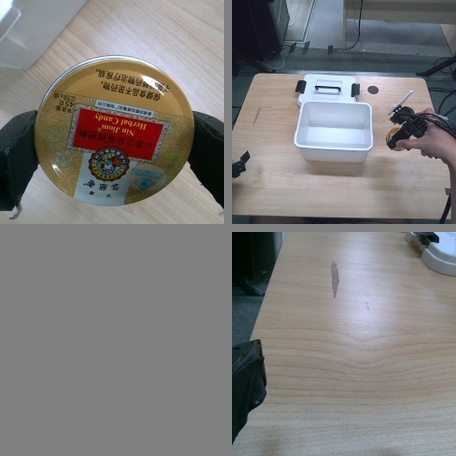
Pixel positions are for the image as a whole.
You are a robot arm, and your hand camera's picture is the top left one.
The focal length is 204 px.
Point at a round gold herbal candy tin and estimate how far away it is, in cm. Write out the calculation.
Location: (114, 149)
Edges: (35, 130), (193, 130)
Size in pixels = 193 − 35 = 158 px
True size ≈ 5.9 cm
Depth = focal length × true size ÷ size in pixels = 204 × 5.9 ÷ 158 = 7.6 cm
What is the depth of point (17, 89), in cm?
22.6
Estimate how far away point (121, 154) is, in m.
0.077
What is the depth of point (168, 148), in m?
0.078
